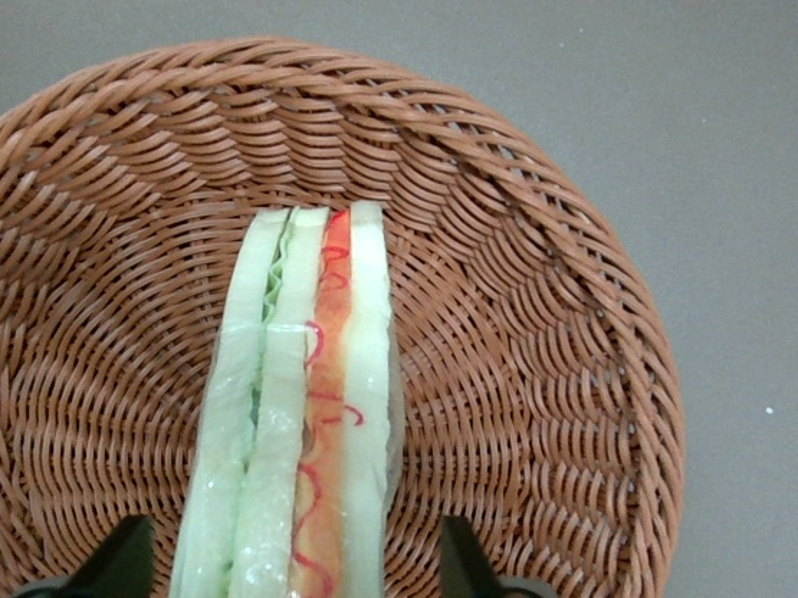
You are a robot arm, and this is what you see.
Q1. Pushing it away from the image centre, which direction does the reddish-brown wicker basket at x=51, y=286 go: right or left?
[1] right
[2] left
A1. [2]

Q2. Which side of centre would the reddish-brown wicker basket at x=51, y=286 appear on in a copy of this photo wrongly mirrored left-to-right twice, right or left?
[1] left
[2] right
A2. [1]

